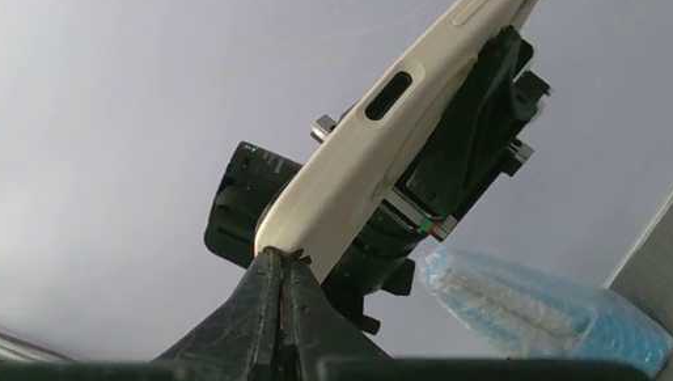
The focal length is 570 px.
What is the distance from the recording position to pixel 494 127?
0.269 meters

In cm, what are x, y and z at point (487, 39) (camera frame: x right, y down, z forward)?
(4.7, -4.7, 18.2)

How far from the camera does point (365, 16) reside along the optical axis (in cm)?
62.5

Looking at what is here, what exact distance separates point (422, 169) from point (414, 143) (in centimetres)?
4.3

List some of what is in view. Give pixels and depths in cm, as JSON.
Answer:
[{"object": "case", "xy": [417, 98], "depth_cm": 15.9}]

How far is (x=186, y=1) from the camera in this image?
624 millimetres

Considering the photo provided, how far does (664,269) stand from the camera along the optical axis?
0.562 m

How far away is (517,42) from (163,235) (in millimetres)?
611

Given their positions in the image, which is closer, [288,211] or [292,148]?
[288,211]

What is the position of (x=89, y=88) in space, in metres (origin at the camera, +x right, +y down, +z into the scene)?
(-0.297, -0.123, 0.660)

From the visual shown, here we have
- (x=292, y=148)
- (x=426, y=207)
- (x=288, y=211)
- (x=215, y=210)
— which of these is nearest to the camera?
(x=288, y=211)

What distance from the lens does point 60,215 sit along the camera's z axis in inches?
28.31

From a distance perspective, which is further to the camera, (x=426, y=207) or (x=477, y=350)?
(x=477, y=350)

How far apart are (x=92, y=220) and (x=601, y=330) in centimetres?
59.7

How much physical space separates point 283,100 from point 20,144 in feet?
1.124

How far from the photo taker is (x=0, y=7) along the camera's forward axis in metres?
0.630

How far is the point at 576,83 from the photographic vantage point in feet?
2.106

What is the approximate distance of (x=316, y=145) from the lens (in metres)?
0.675
